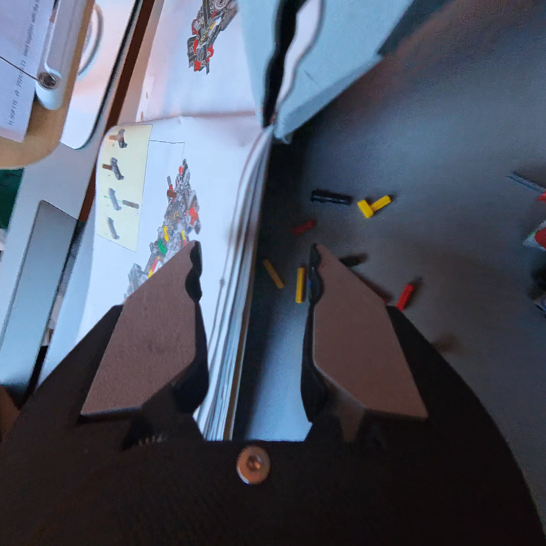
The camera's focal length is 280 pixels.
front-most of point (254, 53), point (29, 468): Point (29, 468).
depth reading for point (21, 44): 196 millimeters.
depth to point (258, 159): 162 millimeters.
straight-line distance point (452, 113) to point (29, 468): 218 millimeters.
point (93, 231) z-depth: 287 millimeters.
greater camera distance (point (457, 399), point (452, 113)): Point (452, 113).
